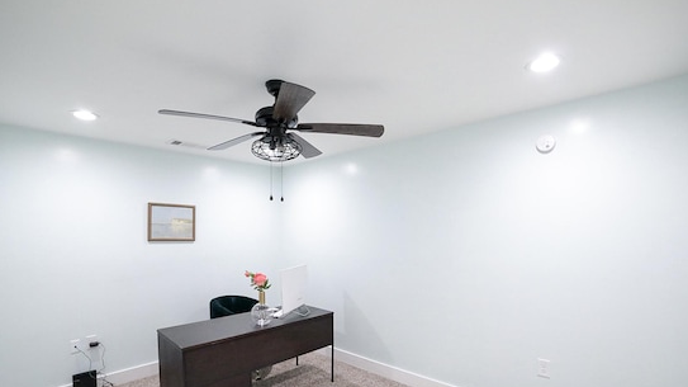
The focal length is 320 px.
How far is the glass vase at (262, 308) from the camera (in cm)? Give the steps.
Edge pixels: (262, 290), (262, 326)
True span ≈ 31.9 cm
Span in pixels = 326 − 290 = 36 px
Distance = focal length × true span / span in pixels = 320 × 31.9 / 36 = 283.6 cm
